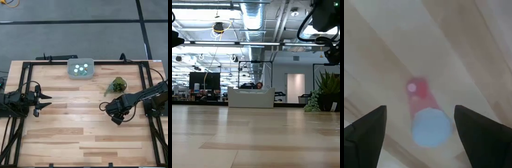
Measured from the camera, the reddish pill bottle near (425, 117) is 9.8 centimeters away.
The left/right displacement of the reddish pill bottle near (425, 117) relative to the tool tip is 0.2 centimeters right.
